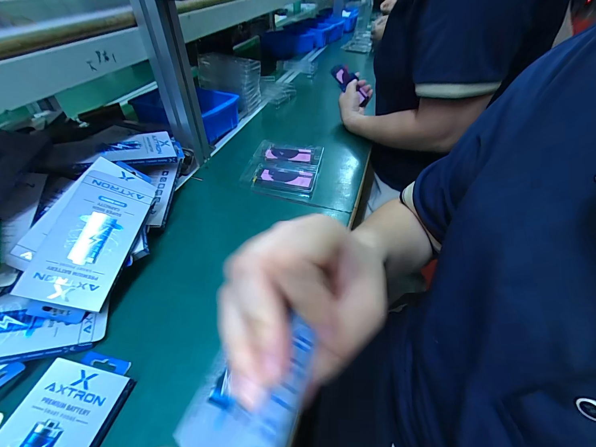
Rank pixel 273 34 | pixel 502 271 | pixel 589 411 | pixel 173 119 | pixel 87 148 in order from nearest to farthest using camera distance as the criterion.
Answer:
pixel 589 411 < pixel 502 271 < pixel 87 148 < pixel 173 119 < pixel 273 34

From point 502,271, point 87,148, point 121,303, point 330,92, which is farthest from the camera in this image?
point 330,92

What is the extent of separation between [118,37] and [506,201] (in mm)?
471

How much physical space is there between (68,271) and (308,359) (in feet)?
0.98

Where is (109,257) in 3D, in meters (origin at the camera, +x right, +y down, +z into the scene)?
(-0.213, 0.038, 0.310)

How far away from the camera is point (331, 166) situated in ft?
1.75

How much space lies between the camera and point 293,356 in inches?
4.68

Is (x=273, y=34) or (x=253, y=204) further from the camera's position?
(x=273, y=34)

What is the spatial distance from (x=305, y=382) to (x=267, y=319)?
3.2cm

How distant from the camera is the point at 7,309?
27.9 cm

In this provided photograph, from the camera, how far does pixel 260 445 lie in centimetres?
9.9

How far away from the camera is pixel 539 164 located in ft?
0.58

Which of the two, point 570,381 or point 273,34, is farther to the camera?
point 273,34

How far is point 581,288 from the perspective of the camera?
0.15 m

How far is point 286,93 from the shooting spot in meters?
0.73

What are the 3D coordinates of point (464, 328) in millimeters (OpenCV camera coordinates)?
(127, 80, 209)

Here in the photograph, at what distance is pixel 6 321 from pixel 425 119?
0.57 metres

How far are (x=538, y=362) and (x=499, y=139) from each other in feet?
0.49

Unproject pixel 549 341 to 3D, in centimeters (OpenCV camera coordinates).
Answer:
(14.9, 7.0, 16.2)

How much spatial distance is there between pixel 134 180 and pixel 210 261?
0.483 ft

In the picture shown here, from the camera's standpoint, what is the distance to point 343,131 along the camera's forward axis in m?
0.64

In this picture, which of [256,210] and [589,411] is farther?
[256,210]

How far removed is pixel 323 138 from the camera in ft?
2.03
